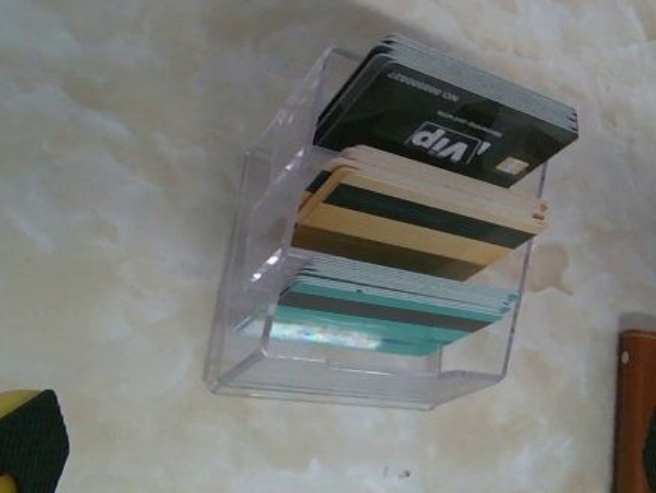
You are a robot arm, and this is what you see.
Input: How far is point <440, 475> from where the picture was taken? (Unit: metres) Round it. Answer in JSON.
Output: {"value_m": 0.27}
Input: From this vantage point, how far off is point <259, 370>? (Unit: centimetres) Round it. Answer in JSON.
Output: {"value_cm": 24}
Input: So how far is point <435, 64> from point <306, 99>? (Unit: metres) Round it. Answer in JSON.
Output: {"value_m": 0.05}
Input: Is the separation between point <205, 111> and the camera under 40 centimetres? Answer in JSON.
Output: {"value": true}
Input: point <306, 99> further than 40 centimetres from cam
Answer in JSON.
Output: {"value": false}
